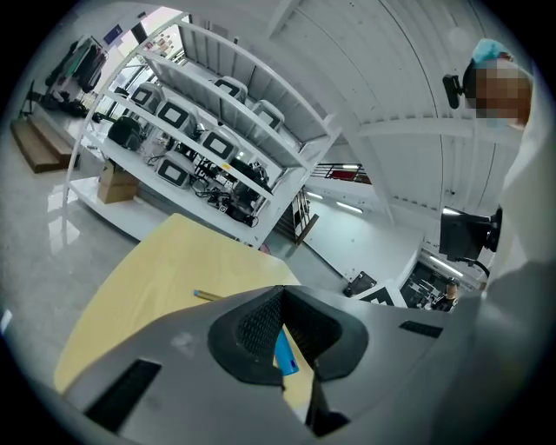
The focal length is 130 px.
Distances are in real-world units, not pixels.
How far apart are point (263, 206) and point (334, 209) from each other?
15.151 feet

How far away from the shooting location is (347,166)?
15.132 feet

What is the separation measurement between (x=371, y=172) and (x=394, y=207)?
3.924ft

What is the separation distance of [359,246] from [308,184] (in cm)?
322.5

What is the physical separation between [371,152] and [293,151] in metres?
1.95

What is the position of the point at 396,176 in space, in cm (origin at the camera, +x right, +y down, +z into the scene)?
(235.6, -94.6, 205.6)

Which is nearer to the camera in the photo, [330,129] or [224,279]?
[224,279]

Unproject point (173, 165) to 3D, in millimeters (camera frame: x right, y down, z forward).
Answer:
(-876, -479, 858)

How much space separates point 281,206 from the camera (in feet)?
3.76

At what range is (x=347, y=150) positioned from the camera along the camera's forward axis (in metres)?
4.47

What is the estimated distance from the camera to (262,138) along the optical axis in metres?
1.14

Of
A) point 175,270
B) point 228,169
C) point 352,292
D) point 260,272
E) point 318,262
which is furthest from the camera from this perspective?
point 318,262

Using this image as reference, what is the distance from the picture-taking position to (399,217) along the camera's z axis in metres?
3.06

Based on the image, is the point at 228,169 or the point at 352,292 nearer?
the point at 228,169

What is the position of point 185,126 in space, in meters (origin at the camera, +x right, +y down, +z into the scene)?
(-0.718, -0.742, 0.738)

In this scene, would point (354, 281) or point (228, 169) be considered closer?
point (228, 169)

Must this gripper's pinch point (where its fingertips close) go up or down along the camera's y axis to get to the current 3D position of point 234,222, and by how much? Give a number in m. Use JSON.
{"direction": "up", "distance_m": 0.060}

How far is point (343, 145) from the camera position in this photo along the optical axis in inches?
178.94

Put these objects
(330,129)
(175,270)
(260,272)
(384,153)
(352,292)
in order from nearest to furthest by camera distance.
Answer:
1. (175,270)
2. (260,272)
3. (330,129)
4. (384,153)
5. (352,292)

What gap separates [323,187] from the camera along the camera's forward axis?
4.78 m

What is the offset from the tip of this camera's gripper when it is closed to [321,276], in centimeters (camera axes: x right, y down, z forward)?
(128.3, 158.0, 366.3)

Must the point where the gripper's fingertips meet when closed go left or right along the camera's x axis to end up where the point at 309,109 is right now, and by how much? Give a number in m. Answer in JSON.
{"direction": "right", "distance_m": 0.249}

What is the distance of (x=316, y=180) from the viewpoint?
5.18m

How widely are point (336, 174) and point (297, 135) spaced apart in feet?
13.59

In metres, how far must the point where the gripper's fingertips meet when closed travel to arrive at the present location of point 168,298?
0.23

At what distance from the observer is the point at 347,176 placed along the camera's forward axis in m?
4.47

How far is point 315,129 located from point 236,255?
54.38 inches
